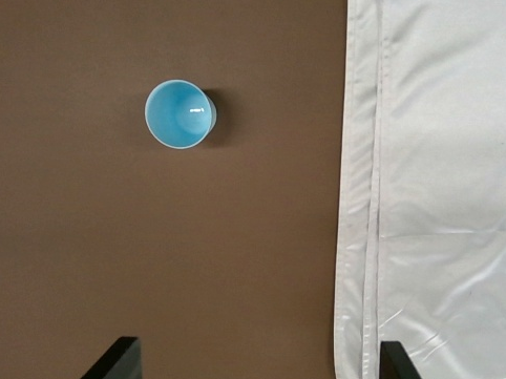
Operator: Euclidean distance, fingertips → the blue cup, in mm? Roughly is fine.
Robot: around 434 millimetres
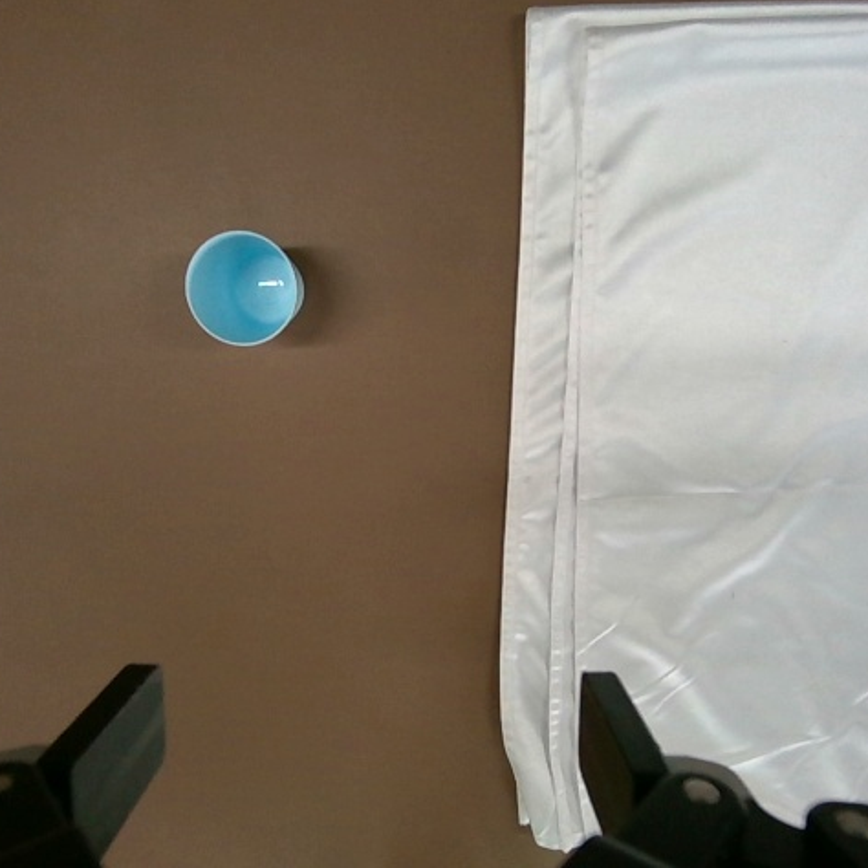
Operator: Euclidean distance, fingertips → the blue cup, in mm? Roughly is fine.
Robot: around 447 millimetres
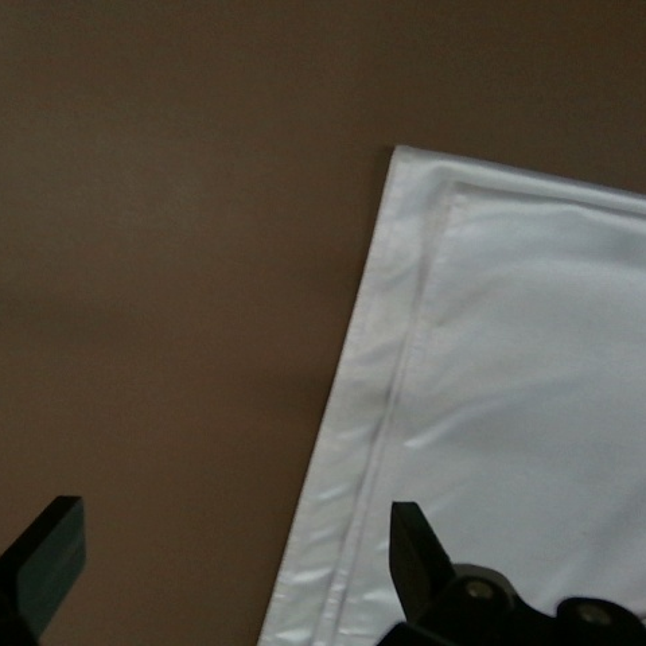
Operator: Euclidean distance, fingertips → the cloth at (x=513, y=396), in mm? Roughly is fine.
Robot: around 279 millimetres
